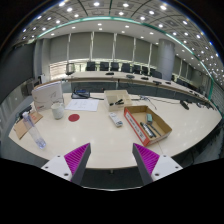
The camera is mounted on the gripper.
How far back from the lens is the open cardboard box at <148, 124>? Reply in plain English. Around 61 centimetres.
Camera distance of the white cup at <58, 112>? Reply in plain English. The depth is 55 centimetres.
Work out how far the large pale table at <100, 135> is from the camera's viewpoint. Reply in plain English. Roughly 51 centimetres from the viewpoint.
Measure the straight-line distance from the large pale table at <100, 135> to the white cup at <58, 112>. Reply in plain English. About 35 centimetres apart.
